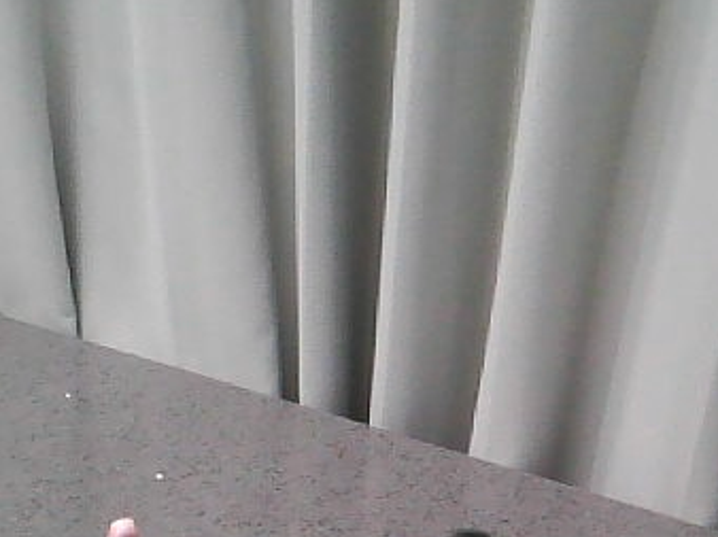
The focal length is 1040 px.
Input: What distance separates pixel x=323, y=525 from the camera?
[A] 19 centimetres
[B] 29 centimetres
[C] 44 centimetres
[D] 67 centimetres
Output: [D]
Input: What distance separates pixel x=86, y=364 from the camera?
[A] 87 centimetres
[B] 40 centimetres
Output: [A]
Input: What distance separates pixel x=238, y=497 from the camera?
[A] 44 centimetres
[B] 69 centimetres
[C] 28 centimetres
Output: [B]
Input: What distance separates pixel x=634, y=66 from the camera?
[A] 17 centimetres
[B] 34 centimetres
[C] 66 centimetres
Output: [C]
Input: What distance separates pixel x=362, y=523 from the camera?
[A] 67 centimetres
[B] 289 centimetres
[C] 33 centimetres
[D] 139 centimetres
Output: [A]
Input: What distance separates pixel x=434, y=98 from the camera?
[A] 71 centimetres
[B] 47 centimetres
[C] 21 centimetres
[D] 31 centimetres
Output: [A]
